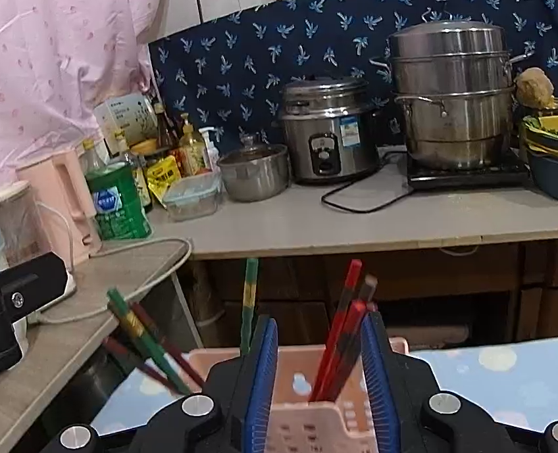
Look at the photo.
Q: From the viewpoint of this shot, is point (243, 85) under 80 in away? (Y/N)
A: Y
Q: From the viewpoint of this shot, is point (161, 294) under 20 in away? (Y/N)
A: N
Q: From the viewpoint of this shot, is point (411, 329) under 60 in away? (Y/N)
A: Y
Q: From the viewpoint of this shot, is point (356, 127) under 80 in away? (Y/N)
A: Y
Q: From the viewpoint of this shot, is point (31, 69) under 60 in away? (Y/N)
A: Y
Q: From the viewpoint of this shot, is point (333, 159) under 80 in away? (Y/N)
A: Y
